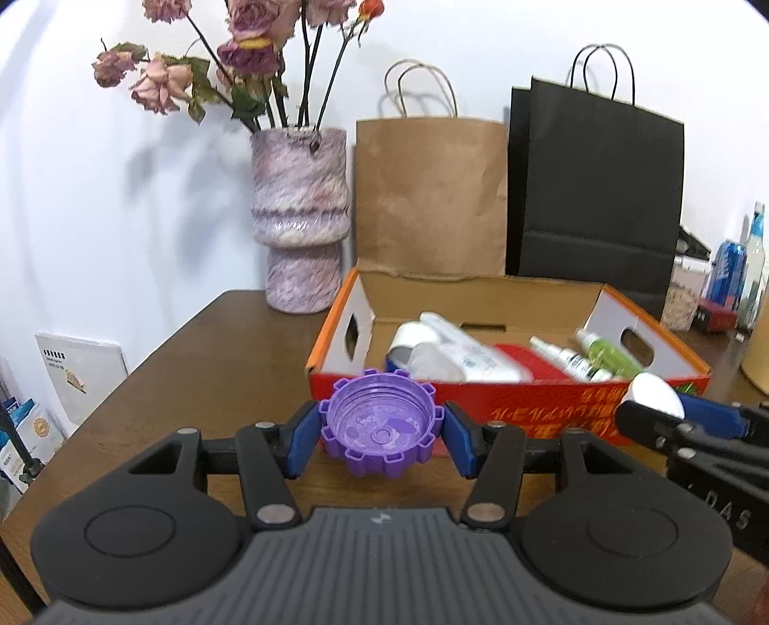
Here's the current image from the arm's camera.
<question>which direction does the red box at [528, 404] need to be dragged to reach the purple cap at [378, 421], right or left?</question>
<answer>left</answer>
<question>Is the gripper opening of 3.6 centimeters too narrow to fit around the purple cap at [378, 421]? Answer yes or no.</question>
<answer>Yes.</answer>
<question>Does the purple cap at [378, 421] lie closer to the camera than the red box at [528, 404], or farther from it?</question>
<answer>closer</answer>
